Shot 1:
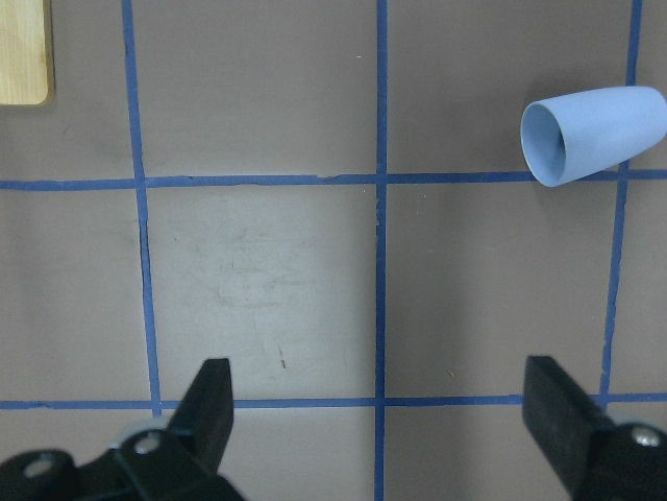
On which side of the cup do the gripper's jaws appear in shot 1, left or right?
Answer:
left
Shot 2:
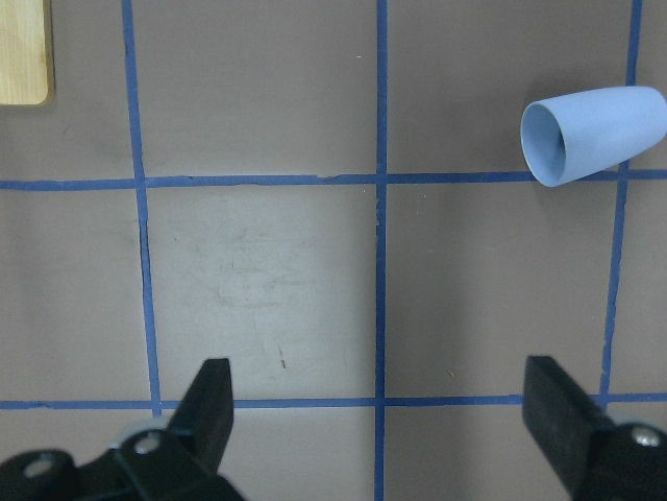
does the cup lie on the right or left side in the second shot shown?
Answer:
right
